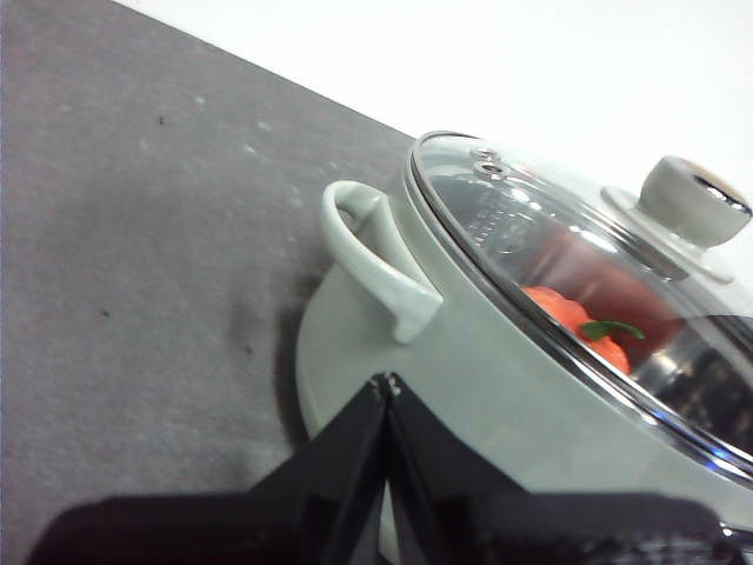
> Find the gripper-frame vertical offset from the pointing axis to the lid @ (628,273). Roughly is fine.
4 cm down.
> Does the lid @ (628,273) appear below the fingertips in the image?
No.
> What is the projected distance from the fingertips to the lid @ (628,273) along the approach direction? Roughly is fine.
19 cm.
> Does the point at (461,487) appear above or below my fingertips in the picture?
Below.
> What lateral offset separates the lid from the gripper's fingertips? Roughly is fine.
15 cm to the right.
